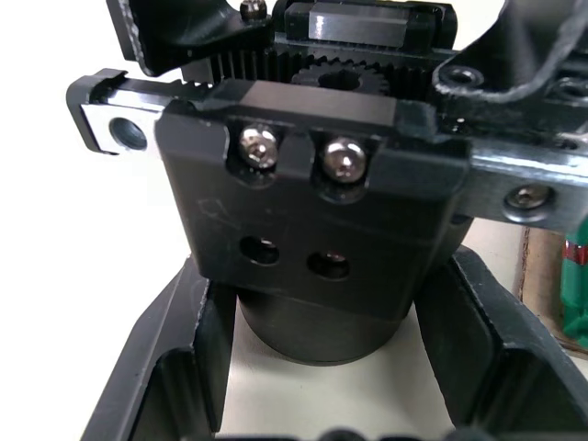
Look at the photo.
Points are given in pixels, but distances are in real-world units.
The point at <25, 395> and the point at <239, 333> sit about 5 centimetres from each other.
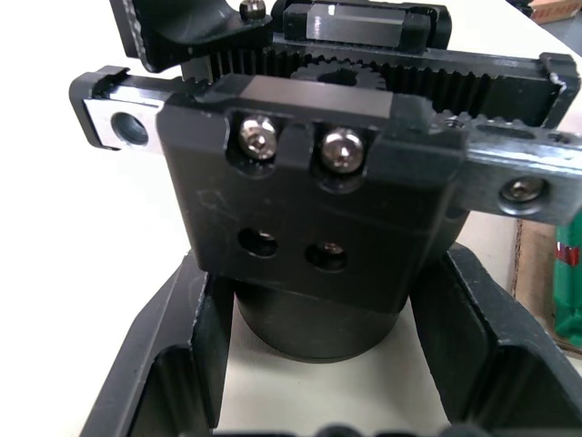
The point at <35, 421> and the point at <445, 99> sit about 11 centimetres from each other.
